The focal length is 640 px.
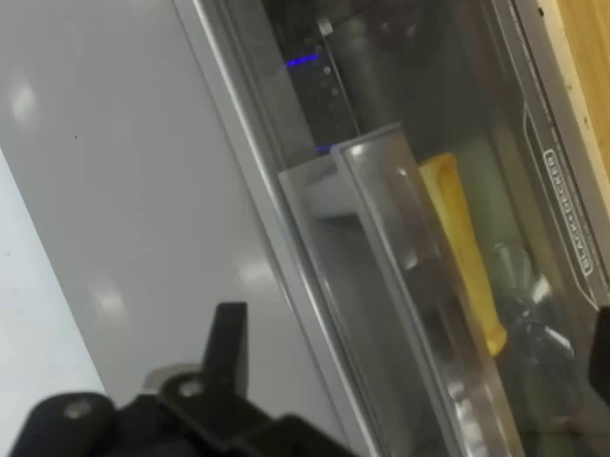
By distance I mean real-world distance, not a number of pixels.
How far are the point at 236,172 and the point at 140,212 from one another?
7.4cm

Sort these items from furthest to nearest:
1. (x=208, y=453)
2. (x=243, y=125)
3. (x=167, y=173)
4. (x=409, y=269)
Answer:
(x=167, y=173) → (x=243, y=125) → (x=409, y=269) → (x=208, y=453)

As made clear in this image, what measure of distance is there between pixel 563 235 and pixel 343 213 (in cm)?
17.6

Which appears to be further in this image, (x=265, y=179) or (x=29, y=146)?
(x=29, y=146)

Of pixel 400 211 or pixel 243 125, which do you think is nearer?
pixel 400 211

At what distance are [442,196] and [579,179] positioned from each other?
6.8 cm

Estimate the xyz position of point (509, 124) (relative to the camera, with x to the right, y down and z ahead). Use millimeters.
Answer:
(109, -55, 341)

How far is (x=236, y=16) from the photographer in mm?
225

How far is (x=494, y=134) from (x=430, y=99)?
0.046 metres

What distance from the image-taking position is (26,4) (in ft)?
0.969

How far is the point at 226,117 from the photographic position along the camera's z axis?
0.225m

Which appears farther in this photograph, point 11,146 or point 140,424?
point 11,146

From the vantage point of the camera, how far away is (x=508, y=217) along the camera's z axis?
1.198ft

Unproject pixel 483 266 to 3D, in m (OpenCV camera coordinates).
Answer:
(0.110, 0.023, 0.390)

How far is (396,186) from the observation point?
184 mm

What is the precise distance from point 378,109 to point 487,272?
123mm

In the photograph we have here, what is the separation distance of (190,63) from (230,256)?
73 millimetres

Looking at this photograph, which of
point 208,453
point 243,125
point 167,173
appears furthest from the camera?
point 167,173

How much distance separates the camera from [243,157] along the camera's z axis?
22.6cm

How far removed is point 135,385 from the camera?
344 mm

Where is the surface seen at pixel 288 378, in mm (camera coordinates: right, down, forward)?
(-6, 59, 248)

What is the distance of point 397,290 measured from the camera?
0.595 ft

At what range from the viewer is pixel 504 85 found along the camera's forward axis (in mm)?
332
